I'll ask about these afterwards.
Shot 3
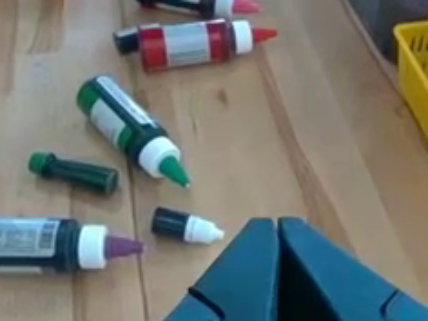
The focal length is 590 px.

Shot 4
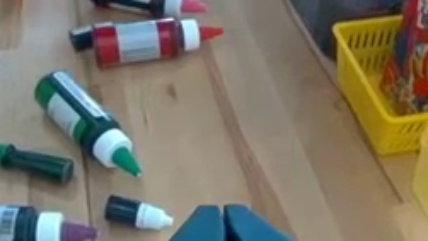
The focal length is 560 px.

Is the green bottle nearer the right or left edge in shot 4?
left

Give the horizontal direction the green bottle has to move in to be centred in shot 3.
right

